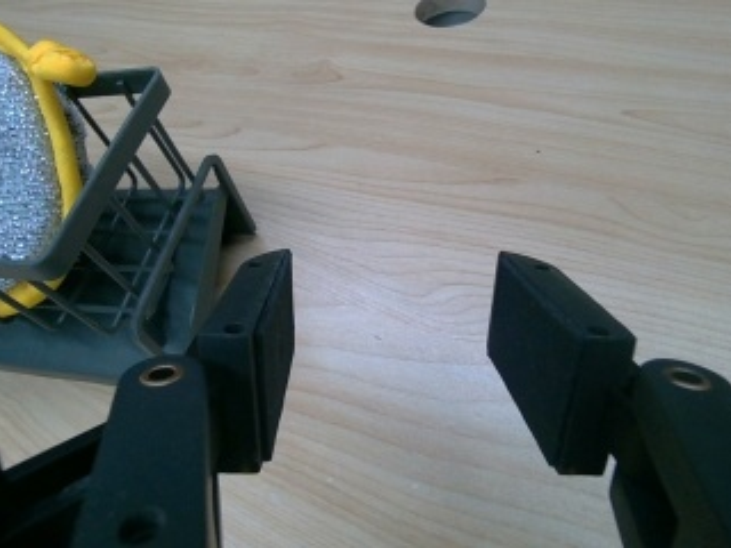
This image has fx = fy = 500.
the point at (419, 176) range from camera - 267 mm
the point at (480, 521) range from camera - 173 mm
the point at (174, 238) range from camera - 193 mm
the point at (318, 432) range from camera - 200 mm
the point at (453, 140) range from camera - 277 mm
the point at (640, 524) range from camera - 67 mm
